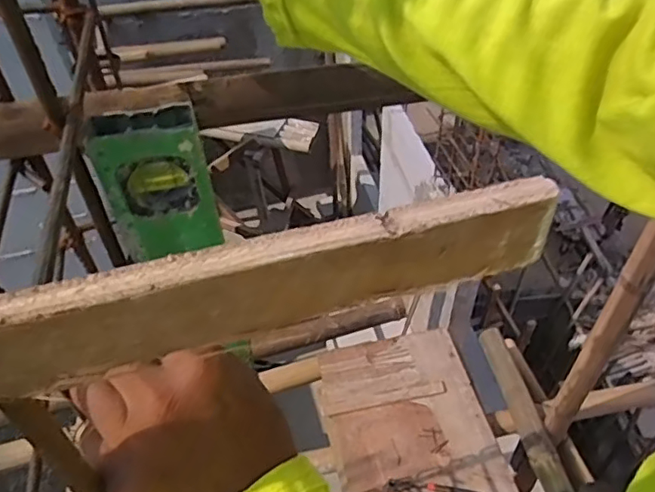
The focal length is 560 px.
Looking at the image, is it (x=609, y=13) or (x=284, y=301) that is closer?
(x=284, y=301)

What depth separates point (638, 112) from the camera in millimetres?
253

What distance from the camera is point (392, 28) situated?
0.972 ft

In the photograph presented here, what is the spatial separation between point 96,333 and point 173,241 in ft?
0.640

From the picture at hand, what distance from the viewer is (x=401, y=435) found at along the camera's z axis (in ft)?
4.638

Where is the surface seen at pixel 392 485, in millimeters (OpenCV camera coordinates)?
(155, 576, 1322)

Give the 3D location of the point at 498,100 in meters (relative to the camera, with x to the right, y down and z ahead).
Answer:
(0.087, -0.074, 0.285)

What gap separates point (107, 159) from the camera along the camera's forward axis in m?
0.309

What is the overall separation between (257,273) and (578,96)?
0.191 m

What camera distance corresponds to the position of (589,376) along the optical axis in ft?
4.023

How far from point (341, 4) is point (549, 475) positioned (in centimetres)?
138.2

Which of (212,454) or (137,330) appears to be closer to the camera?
(137,330)

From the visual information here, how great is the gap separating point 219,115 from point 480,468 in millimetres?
1202

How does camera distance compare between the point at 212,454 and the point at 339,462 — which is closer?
the point at 212,454

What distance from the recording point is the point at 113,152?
306 mm

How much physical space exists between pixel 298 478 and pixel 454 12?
0.244 metres

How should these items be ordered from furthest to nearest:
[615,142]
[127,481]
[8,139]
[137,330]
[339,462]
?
[339,462] → [8,139] → [615,142] → [127,481] → [137,330]

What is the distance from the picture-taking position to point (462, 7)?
0.278 metres

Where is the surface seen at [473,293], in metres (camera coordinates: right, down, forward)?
(0.624, 0.205, 2.367)

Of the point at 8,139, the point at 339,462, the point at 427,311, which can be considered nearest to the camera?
the point at 8,139

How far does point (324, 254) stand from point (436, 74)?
175mm

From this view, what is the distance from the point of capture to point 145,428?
247 millimetres

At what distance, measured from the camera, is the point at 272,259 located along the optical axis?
6.63 inches
